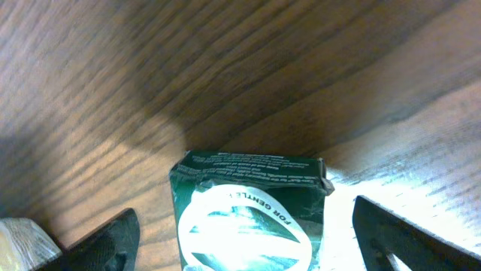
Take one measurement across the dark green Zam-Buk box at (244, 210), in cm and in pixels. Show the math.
Actual span ≈ 5.3 cm
Endpoints: (174, 210), (322, 211)
Span in the image = √((322 - 174)² + (211 - 210)²) = 148 px
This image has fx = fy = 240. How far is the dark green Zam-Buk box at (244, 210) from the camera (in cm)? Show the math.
Distance from the camera = focal length · actual span / span in the image = 240 · 5.3 / 148 = 8.6 cm
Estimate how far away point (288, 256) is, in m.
0.083
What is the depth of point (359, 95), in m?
0.098
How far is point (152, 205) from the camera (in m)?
0.137
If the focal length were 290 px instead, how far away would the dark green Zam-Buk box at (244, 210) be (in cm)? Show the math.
Distance from the camera = focal length · actual span / span in the image = 290 · 5.3 / 148 = 10.4 cm
